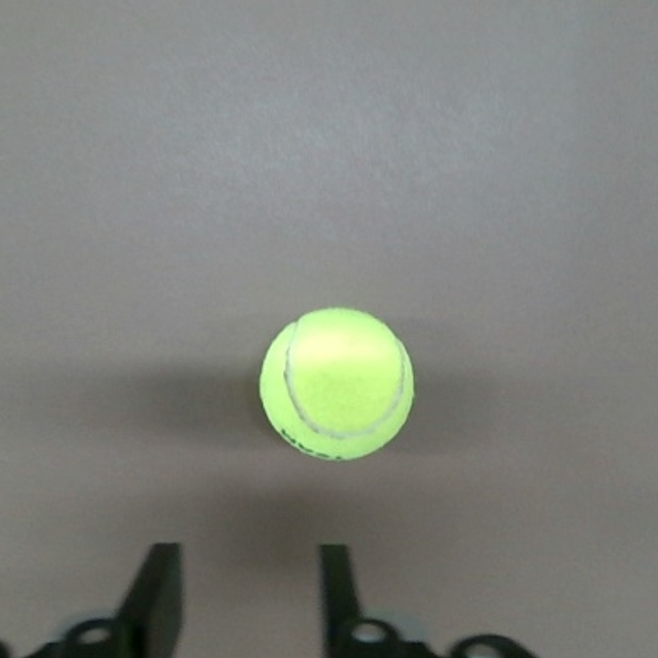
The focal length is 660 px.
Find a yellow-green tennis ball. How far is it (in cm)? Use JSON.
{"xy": [338, 377], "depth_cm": 26.6}
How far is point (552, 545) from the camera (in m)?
0.322
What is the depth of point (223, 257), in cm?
30.9
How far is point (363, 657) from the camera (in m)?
0.110
